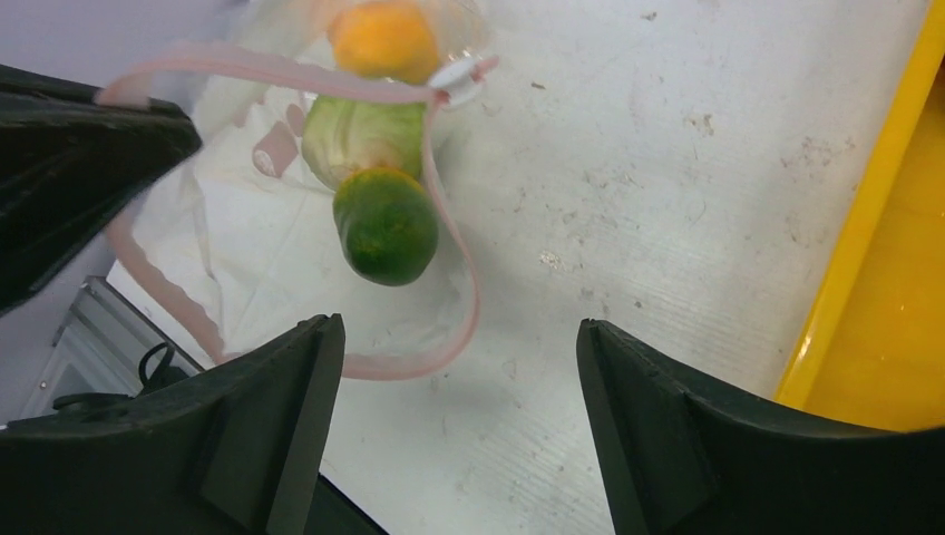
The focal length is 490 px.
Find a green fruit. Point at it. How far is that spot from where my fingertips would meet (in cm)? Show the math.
Where the fingertips would meet: at (459, 326), depth ≈ 14.9 cm
Green fruit: at (382, 206), depth ≈ 24.8 cm
Ahead = object depth - fingertip depth = 24.8 - 14.9 = 9.9 cm
Right of the fingertips ≈ -4.1 cm
Down from the fingertips ≈ -4.9 cm
Total distance = √(ahead² + right² + down²) = √(9.9² + (-4.1)² + (-4.9)²) = 11.8 cm
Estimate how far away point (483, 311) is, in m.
0.35
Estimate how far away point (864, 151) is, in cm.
27.7
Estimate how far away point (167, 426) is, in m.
0.07
